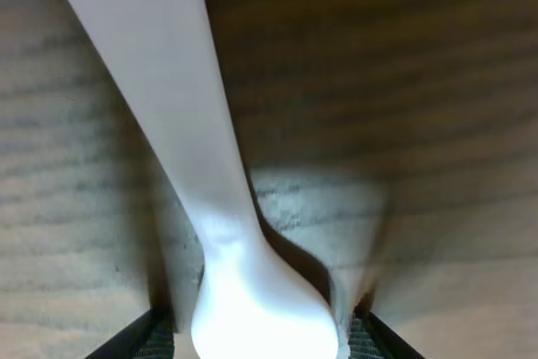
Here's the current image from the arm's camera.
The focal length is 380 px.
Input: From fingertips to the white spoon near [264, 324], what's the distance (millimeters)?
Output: 11
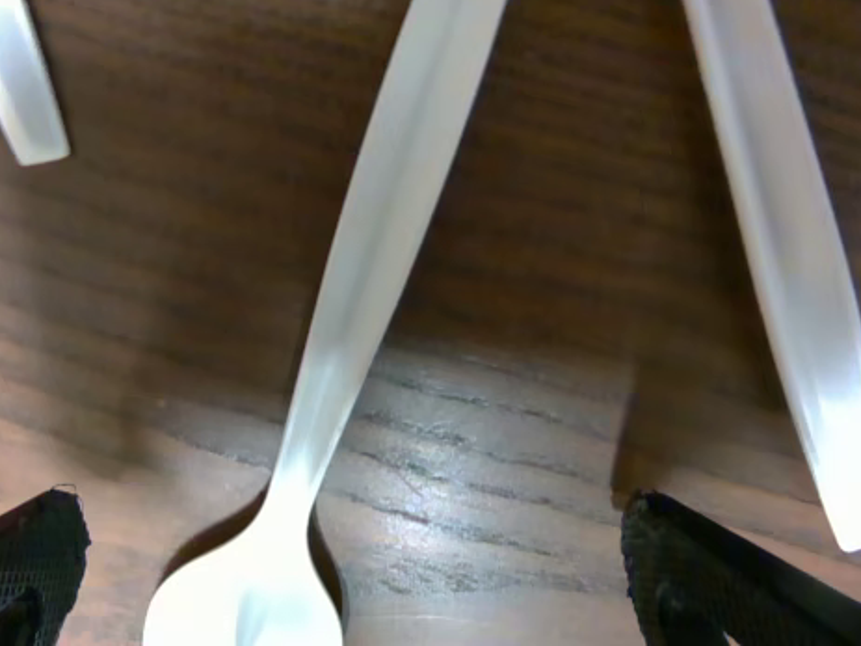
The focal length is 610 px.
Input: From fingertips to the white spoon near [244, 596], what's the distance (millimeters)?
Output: 28
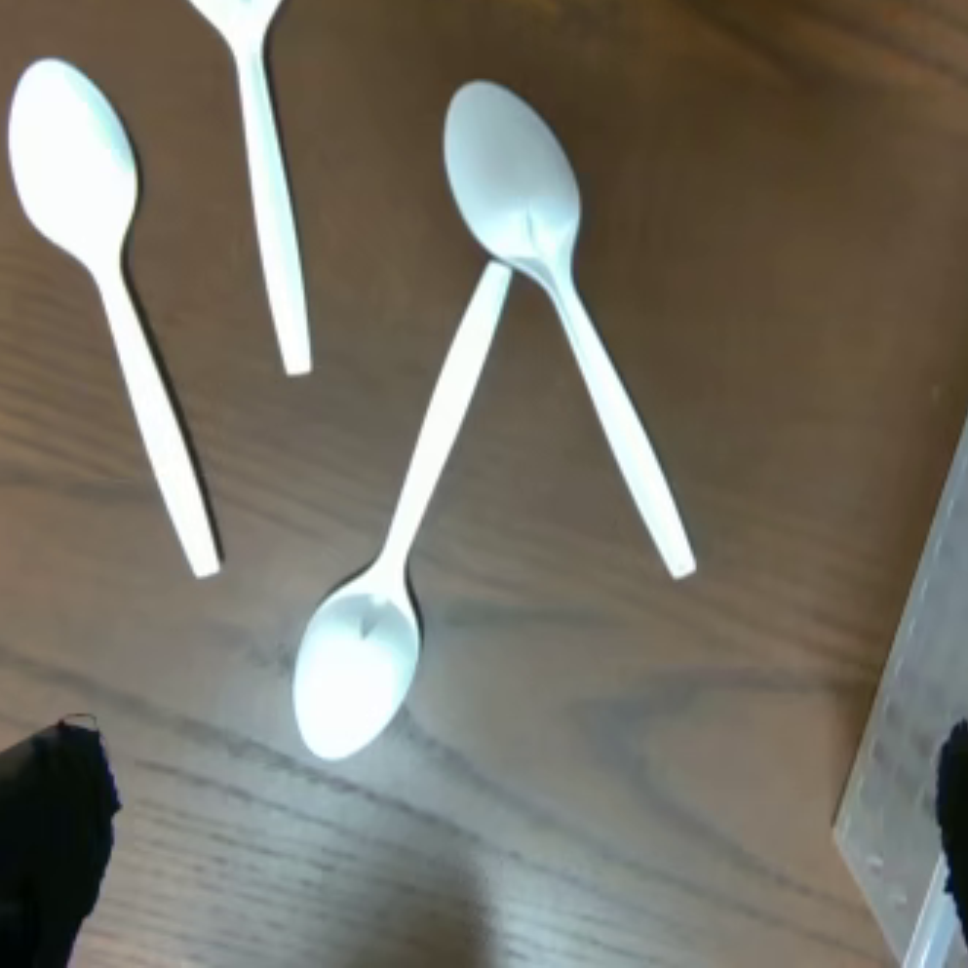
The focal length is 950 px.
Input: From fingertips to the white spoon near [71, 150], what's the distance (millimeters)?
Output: 269
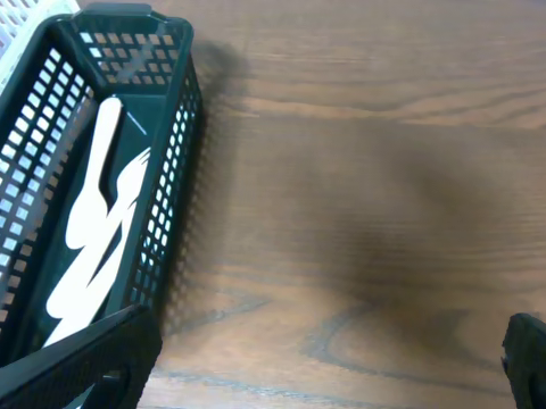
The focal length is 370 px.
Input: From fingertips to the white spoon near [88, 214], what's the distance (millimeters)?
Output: 305
